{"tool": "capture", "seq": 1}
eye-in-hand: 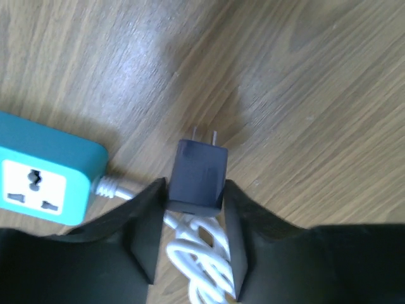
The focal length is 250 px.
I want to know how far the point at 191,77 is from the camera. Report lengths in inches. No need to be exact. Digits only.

6

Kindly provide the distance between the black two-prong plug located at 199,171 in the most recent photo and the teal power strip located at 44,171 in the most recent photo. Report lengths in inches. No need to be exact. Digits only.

3

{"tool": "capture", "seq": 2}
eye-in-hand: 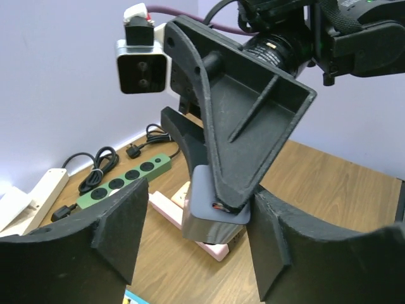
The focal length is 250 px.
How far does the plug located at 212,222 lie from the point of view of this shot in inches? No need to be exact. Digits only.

4

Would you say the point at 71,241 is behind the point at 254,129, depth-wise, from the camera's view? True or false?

false

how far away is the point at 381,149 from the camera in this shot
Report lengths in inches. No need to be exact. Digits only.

27

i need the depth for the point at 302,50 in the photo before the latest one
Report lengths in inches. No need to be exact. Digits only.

5

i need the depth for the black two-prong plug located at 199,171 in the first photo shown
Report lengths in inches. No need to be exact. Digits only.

5

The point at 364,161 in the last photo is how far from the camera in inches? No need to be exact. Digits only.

28

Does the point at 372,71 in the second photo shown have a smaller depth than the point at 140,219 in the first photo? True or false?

false

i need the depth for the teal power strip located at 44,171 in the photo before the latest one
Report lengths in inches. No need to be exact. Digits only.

5

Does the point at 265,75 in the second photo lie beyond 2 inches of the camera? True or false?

true

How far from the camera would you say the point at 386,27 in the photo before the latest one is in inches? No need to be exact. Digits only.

5

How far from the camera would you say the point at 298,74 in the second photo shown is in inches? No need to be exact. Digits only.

9

